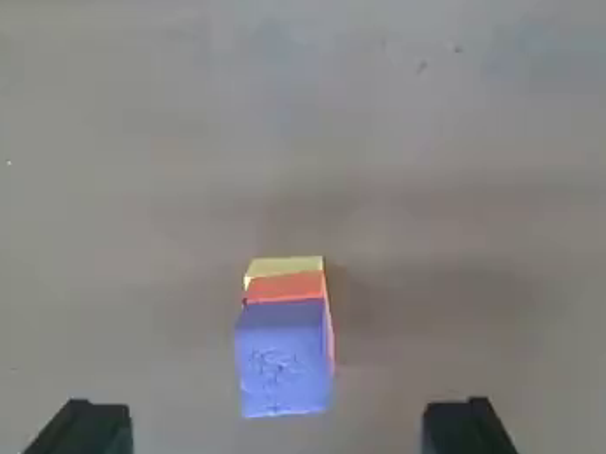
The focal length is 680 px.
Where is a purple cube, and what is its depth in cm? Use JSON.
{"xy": [286, 372], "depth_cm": 42.3}
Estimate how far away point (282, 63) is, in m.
0.58
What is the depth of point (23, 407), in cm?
63.8
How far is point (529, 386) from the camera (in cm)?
62.0
